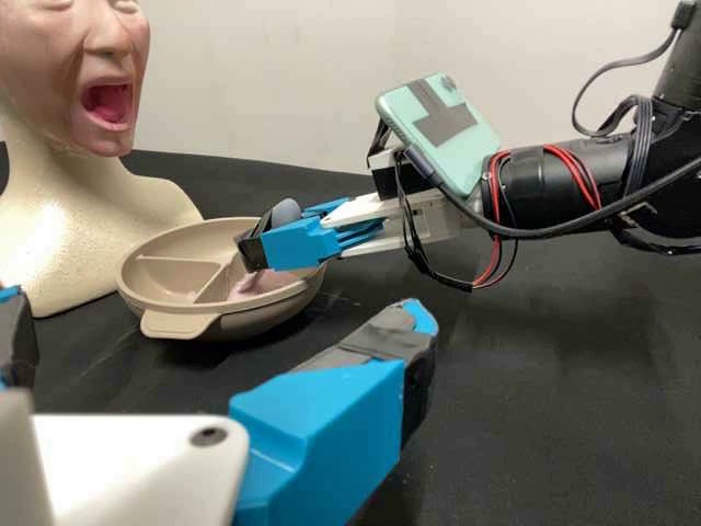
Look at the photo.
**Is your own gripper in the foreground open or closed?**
It is open.

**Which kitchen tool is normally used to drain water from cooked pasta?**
A colander

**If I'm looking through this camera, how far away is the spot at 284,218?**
Approximately 0.363 m.

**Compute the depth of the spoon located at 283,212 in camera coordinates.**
Approximately 0.364 m.

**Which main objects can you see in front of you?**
Mannequin head, divided bowl, another robot arm, phone, utensil

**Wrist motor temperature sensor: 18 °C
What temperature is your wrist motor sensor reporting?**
Your wrist motor sensor is reporting 18 °C.

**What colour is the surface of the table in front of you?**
The table surface is black.

